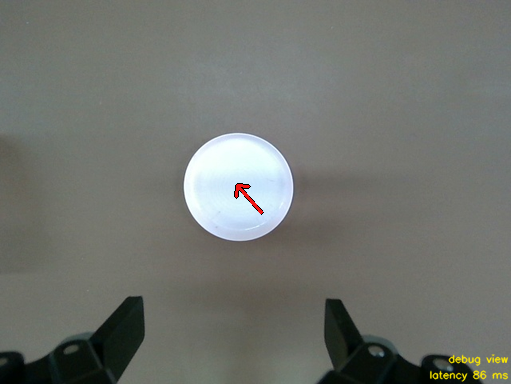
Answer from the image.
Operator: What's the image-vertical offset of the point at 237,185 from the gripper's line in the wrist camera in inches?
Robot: Just 1.2 in up.
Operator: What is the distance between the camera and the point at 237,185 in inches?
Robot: Roughly 20.9 in.
